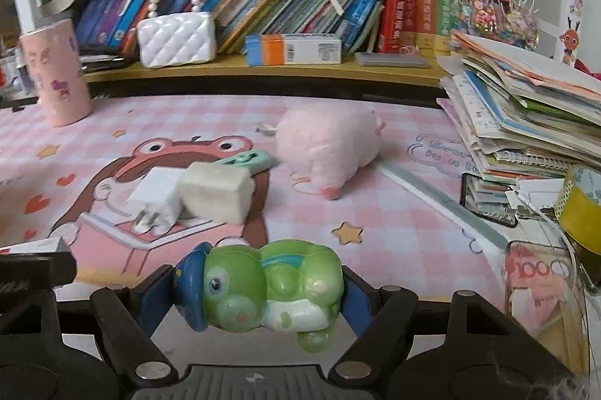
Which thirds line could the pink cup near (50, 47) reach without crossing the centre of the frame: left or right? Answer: left
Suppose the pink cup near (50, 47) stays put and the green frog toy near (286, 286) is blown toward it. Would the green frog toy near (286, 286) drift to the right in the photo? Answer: no
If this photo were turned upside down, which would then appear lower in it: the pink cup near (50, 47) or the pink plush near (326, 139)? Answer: the pink cup
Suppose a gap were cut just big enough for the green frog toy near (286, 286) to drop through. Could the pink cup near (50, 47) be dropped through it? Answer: no
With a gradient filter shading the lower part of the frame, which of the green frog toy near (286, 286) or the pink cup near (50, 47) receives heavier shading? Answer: the green frog toy
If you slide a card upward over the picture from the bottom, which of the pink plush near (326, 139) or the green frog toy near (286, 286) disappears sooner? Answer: the green frog toy
